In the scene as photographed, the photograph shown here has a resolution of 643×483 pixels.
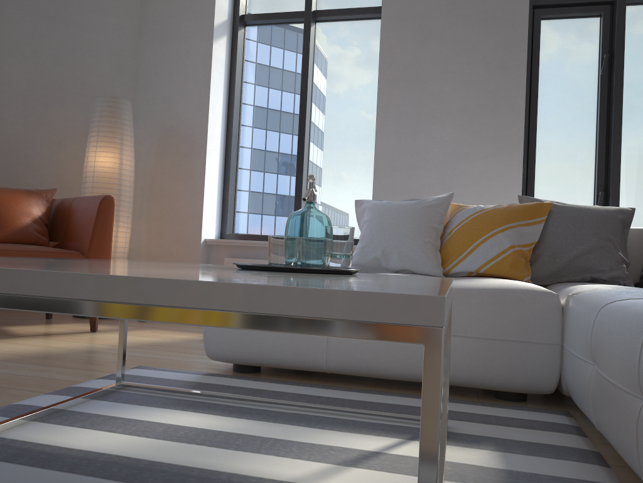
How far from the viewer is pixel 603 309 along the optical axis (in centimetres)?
148

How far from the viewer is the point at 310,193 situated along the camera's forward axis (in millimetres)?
1507

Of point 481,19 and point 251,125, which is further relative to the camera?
point 251,125

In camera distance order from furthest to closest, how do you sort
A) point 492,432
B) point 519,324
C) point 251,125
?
point 251,125 → point 519,324 → point 492,432

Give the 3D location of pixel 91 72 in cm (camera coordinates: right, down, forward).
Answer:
(-177, -130, 428)

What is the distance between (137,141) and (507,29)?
2.87 meters

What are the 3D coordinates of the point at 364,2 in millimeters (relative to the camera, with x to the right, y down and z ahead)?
(348, -1930, 4510)

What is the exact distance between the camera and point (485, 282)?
2.08 m

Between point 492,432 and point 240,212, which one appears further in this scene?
point 240,212

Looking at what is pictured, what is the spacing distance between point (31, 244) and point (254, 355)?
177cm

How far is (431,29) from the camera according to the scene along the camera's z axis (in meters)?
3.91

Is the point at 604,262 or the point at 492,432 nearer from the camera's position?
the point at 492,432

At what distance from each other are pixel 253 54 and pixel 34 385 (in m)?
3.52

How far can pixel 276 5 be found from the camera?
469 cm

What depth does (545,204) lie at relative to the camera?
105 inches

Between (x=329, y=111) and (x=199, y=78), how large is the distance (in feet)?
3.47

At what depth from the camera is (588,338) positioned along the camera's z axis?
1.55m

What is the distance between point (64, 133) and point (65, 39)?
709 mm

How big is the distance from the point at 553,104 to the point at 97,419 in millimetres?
3811

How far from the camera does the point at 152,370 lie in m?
2.18

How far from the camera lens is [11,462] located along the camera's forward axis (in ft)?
3.90

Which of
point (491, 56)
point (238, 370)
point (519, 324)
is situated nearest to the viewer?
point (519, 324)

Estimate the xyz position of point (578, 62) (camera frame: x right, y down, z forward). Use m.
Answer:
(1.89, -1.32, 4.10)
